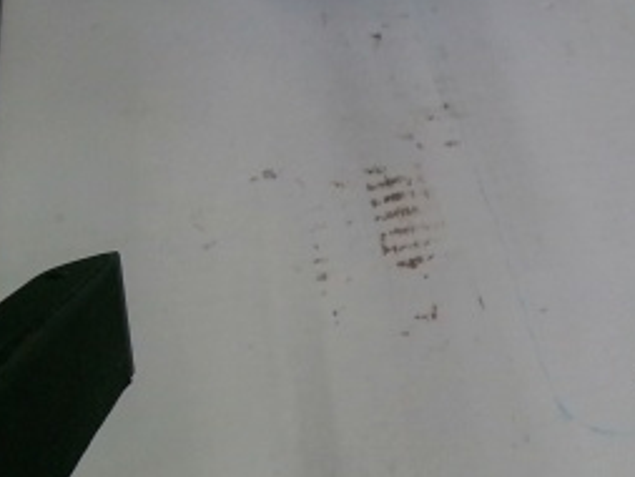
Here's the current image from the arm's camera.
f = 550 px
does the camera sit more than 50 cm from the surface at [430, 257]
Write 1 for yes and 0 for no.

0

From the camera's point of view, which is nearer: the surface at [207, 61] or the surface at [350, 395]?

the surface at [350, 395]

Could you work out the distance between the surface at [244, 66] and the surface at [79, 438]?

33.7 cm

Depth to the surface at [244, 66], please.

38.0 cm

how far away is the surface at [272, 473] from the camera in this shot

27.4 cm

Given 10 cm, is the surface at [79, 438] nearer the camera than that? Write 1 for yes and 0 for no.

1

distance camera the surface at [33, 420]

6.7 cm

